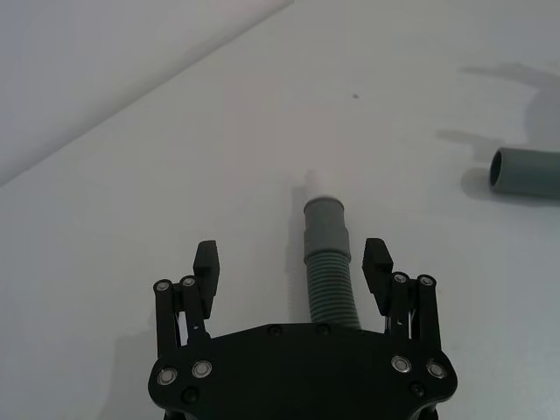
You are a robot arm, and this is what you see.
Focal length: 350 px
How far away does the point at column 473, row 201 sit from the point where this was shot? Tell me briefly.
233 millimetres or so.

At what distance from the camera does the point at column 228, row 289 appear? Tell me briefly.
196 millimetres.

Less than 80 millimetres between the lens and the point at column 146, row 400?
No

What distance is there between the point at column 228, row 289 and the point at column 230, row 57? Tell me briefly.
248 millimetres

In terms of distance from the camera, does the point at column 240, row 337 exceed the point at column 230, row 57?
No

What's the range from the camera to the point at column 382, row 236? Tell me briefly.
Looks like 217 millimetres.

Please verify whether the lens is less than 800 millimetres from the point at column 356, row 32.
Yes

